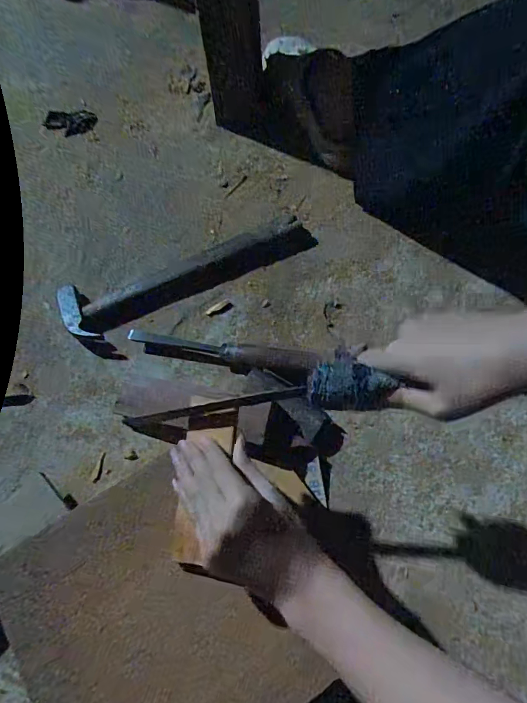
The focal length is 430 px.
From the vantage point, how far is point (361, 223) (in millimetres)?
598

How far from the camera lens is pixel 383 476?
47.2 centimetres

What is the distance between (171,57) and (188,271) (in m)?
0.41

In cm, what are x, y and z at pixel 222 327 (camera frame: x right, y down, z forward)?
(-5.3, -3.1, 55.1)

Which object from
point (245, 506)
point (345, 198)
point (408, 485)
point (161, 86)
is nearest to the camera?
point (245, 506)

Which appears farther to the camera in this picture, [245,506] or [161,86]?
[161,86]

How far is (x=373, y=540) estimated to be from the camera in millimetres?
444

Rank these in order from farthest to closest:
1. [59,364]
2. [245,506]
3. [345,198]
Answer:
[345,198]
[59,364]
[245,506]

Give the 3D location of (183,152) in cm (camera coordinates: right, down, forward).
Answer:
(-12.2, -30.4, 65.8)

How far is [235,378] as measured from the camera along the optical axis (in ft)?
1.72

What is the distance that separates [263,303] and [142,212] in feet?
0.77

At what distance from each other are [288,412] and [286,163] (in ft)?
1.26

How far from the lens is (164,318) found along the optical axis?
551mm

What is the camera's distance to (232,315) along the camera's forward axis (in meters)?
0.56

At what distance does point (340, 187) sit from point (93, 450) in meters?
0.49

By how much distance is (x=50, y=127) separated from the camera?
27.70 inches

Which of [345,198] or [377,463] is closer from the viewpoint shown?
[377,463]

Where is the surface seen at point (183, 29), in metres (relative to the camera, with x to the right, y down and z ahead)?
(-0.138, -0.555, 0.742)

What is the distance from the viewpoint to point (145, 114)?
27.54 inches

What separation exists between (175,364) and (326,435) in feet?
0.67

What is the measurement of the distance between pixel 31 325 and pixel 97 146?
0.32 m

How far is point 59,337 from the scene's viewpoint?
55.6cm

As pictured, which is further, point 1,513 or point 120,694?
point 1,513
